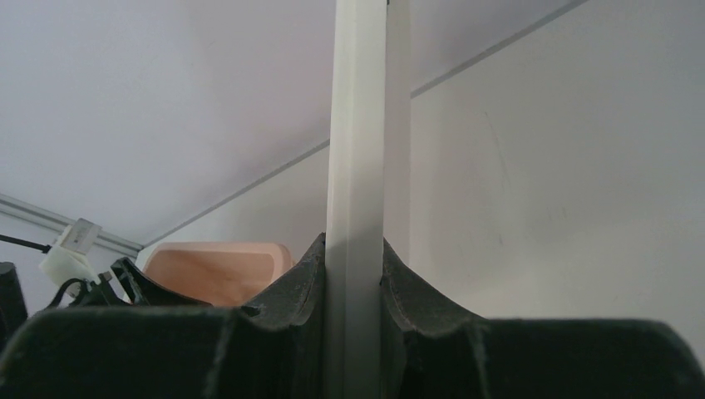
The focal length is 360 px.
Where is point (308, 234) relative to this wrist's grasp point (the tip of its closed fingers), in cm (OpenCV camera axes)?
(-6.9, 3.5, 38.2)

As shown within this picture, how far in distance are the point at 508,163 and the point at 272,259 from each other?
26.4 centimetres

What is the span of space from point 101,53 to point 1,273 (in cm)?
35.1

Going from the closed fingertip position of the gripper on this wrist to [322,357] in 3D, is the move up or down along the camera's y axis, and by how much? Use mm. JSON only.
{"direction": "down", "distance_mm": 24}

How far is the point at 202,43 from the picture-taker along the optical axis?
482mm

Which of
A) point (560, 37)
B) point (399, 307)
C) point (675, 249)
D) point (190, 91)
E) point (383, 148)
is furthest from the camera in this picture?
point (190, 91)

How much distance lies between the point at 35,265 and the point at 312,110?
0.719 meters

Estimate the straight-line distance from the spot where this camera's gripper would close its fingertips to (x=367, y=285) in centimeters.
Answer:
5.4

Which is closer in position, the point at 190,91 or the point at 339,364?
the point at 339,364

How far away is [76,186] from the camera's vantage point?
73.0 centimetres

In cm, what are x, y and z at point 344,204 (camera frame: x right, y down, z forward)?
(-0.3, 0.1, 10.1)

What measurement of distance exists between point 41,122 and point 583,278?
0.793 metres

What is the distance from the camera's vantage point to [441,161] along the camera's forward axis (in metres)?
0.440

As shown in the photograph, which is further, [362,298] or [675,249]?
[675,249]

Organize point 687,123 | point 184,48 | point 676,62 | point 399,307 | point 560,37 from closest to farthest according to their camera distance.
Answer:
point 399,307 → point 687,123 → point 676,62 → point 560,37 → point 184,48

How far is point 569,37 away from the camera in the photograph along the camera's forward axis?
408 millimetres

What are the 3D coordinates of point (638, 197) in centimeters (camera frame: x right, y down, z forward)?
(23.5, -0.2, 29.4)

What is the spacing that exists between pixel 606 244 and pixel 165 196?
0.775 m

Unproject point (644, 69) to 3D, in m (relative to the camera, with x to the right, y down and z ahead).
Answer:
(0.277, -0.125, 0.340)

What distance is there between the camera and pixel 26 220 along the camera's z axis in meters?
0.782

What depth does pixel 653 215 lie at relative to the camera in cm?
28.2

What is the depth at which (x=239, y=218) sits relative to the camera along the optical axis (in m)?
0.676

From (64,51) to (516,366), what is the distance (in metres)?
0.651

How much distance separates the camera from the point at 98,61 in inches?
19.70

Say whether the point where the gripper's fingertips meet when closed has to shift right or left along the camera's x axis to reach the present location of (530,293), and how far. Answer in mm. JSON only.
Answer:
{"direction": "right", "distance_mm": 155}

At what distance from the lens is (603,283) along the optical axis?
0.282 meters

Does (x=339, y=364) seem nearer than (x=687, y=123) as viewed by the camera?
Yes
